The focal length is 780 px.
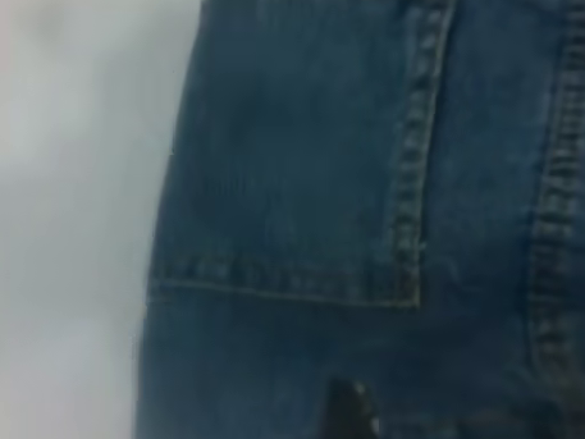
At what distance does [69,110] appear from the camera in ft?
1.005

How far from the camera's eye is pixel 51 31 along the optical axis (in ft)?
1.017

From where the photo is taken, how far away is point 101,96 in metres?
0.304

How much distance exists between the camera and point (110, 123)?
0.303m

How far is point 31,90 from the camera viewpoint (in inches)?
12.21

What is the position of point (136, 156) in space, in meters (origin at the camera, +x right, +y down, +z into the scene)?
(-0.061, -0.025, 0.301)

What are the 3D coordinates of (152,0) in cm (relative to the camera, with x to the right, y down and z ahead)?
(-5.5, -8.6, 30.3)

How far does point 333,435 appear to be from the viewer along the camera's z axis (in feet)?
0.343

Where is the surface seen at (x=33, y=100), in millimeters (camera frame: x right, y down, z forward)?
(-104, -48, 310)

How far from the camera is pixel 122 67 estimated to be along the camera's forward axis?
303 millimetres

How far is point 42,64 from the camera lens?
0.310 metres

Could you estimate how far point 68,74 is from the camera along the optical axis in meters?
0.307
